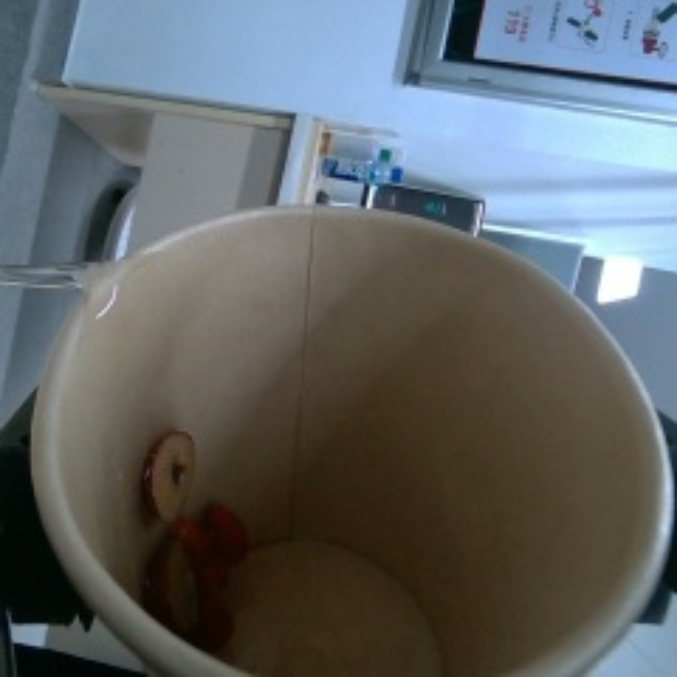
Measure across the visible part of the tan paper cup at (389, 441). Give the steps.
Real size ≈ 7.0 cm
Edge pixels: (35, 441), (661, 441)
Size in pixels = 661 - 35 = 626 px
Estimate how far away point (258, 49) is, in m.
1.440
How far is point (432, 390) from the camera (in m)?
0.111
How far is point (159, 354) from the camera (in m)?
0.096
